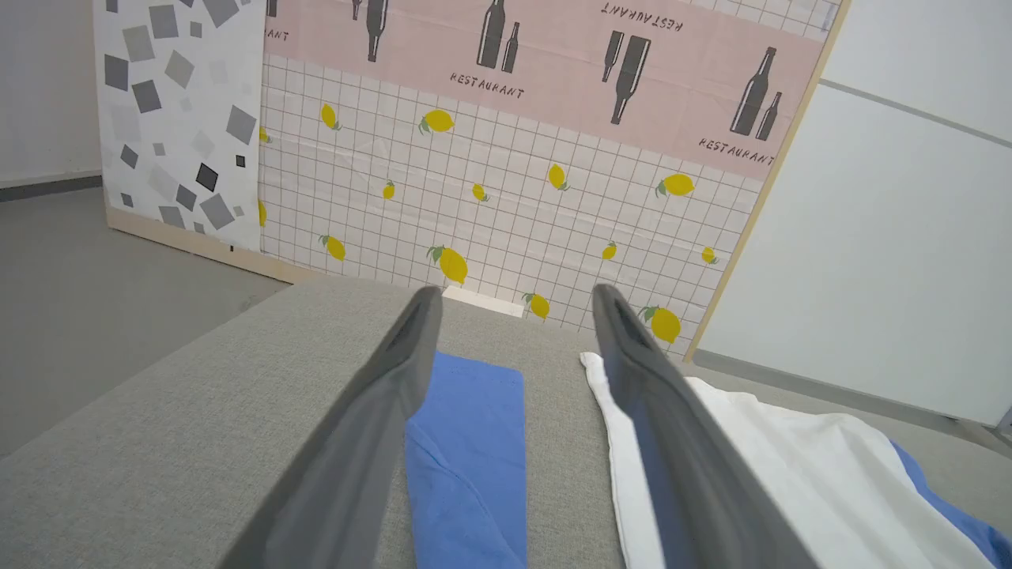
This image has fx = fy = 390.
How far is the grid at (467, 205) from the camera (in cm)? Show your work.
True size ≈ 124.9 cm
Endpoints: (261, 153), (721, 271)
Apparent size = √((721 - 261)² + (271 - 153)²) = 475 px
Distance = focal length · true size / apparent size = 390 · 124.9 / 475 = 102.5 cm
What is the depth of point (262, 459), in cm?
26.6
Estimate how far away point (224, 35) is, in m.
0.927
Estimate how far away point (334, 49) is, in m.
0.912
